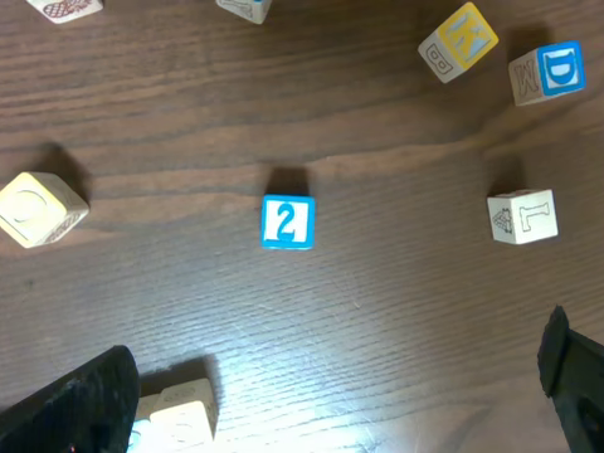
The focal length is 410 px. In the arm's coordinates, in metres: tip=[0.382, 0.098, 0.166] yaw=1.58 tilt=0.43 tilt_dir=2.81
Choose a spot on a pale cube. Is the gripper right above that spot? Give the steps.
Pale cube: at (35, 206)
Going straight down, the gripper lands at: (292, 272)
Gap right in the image ≈ -0.136 m
Gap up in the image ≈ 0.041 m
Image right, in the arm's axes = (cos(yaw), sin(yaw)) = (cos(1.58), sin(1.58)) = (-0.009, 1.000)
Image up, in the arm's axes = (-sin(yaw), cos(yaw)) = (-1.000, -0.009)
Move = gap right × image right + gap up × image up = -0.136 × (-0.009, 1.000) + 0.041 × (-1.000, -0.009) = (-0.040, -0.136) m
Target = tip + move = (0.382, 0.098) + (-0.040, -0.136) = (0.342, -0.038) m
Distance to move = √((-0.040)² + (-0.136)²) = 0.142 m
Lined up (within 0.02 m)? 0.142 ≥ 0.02, so no
